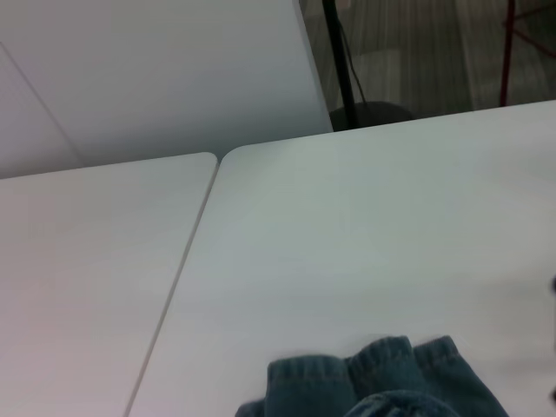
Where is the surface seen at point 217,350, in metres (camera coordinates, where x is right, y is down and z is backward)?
(-0.051, 0.130, -0.494)

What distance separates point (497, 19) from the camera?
6.063 feet

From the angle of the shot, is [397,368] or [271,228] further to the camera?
[271,228]

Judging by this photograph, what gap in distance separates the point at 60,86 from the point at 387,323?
533 mm

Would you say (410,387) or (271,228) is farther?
(271,228)

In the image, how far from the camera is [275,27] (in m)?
0.617

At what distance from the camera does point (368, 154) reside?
62.1cm

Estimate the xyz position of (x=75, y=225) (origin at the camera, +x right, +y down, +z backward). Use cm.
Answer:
(-26.1, 1.9, -70.8)

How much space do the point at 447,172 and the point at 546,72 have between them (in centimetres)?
122.3

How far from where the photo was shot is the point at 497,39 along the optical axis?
5.799 ft

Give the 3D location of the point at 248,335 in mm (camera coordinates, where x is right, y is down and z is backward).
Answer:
(-22, 117, -495)

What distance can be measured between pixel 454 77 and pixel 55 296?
1.464 m

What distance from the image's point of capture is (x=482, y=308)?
0.439 m

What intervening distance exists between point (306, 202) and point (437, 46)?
1.476 m

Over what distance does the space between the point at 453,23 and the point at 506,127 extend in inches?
59.83

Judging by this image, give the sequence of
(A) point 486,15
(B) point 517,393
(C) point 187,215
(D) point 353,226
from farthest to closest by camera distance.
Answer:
1. (A) point 486,15
2. (C) point 187,215
3. (D) point 353,226
4. (B) point 517,393

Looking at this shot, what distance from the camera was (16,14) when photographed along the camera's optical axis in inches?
25.48

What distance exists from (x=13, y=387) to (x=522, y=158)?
0.565 metres

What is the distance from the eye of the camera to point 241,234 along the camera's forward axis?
59.5 cm

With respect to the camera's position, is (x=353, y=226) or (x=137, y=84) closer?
(x=353, y=226)

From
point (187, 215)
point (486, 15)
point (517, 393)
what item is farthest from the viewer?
point (486, 15)

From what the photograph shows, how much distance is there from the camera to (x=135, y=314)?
1.838 ft

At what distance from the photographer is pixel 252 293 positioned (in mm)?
529
